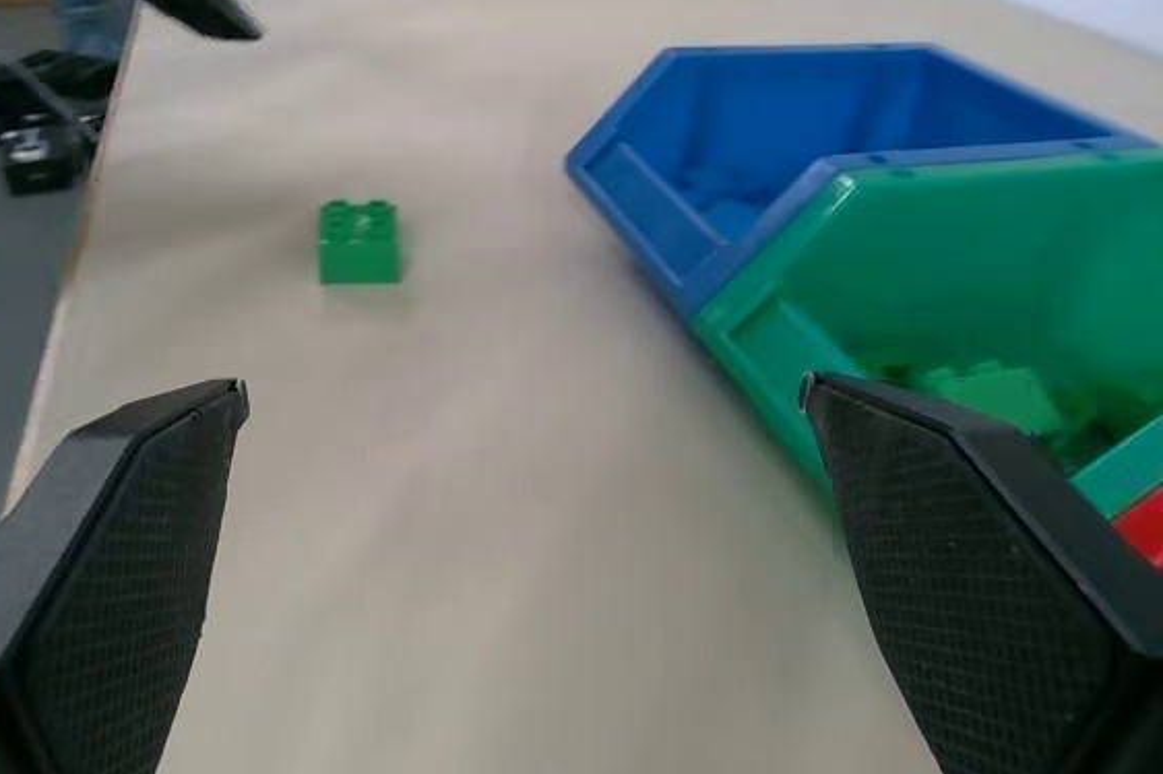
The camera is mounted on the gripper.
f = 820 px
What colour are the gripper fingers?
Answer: Black or dark grey
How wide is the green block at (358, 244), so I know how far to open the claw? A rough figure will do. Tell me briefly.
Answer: 3 centimeters
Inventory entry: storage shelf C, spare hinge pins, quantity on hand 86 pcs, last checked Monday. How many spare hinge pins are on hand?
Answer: There are 86 pcs of spare hinge pins on hand.
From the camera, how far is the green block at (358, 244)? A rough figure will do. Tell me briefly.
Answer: 30 centimeters, roughly.
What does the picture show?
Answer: A toy building block sits on a pale tabletop beside a row of colourful plastic bins, with two dark gripper fingers in the foreground.
